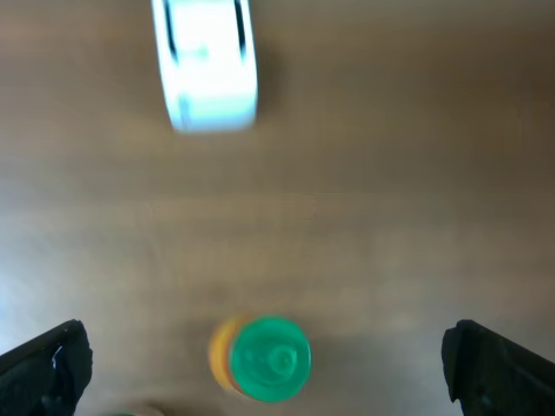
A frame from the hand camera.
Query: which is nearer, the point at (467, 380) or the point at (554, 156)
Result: Closer: the point at (467, 380)
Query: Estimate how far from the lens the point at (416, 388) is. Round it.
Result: About 0.33 m from the camera.
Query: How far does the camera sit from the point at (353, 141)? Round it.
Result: Its depth is about 0.41 m.
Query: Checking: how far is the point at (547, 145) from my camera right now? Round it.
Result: Approximately 0.44 m.
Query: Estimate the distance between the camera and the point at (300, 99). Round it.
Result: Estimated at 0.42 m.
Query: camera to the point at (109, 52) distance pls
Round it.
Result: 0.41 m or so.
